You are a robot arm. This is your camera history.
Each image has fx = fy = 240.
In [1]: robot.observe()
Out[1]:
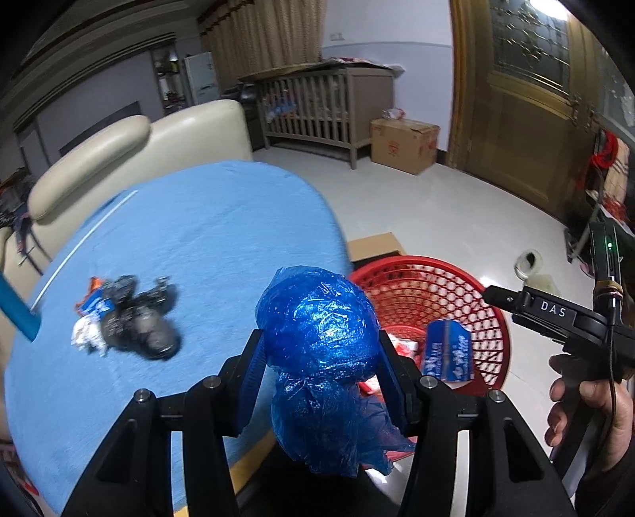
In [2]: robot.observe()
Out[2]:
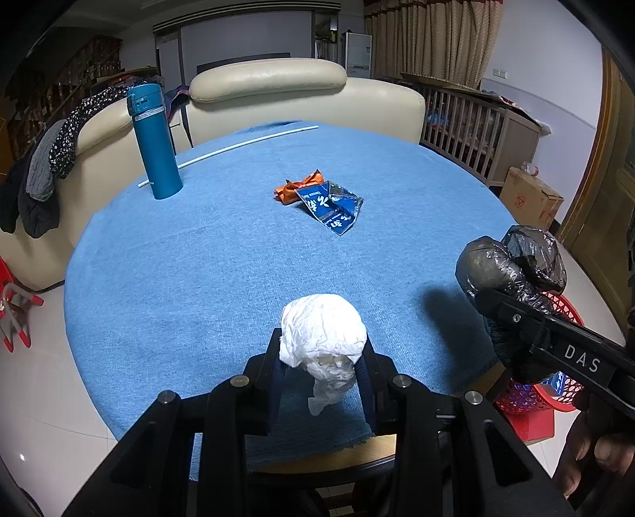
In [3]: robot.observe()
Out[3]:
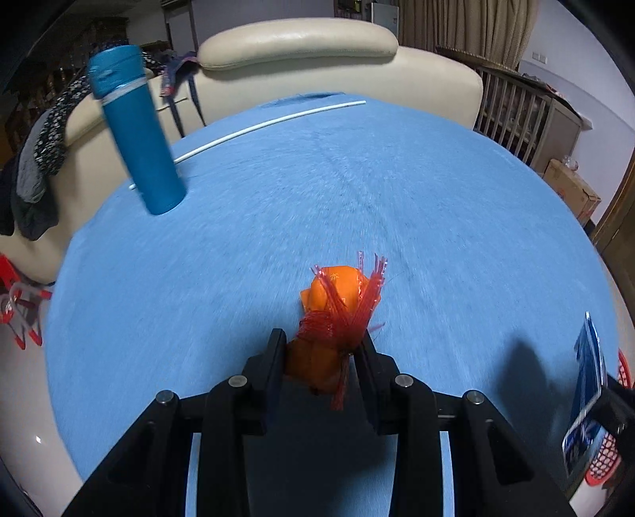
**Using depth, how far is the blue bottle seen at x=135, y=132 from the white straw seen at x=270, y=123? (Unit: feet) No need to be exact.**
Around 1 ft.

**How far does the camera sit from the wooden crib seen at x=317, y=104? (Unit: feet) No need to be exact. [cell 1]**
Around 5 ft.

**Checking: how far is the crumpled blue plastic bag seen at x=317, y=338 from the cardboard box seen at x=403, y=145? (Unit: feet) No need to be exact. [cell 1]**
Around 6 ft.

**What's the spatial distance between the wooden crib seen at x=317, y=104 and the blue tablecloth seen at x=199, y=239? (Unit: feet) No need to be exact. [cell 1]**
Around 6 ft.

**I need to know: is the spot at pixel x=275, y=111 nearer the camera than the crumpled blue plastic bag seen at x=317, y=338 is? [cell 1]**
No.

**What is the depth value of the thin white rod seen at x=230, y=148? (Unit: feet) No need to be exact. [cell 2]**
Around 2 ft.

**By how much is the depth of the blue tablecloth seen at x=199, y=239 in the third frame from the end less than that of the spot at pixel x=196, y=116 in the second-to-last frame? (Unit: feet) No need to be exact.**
1 ft.

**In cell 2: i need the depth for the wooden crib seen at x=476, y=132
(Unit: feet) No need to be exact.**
Around 5 ft.

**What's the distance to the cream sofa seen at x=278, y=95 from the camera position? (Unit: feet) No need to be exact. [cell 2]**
Around 2 ft.

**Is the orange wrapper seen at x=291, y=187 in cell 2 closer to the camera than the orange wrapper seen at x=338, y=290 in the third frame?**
No.

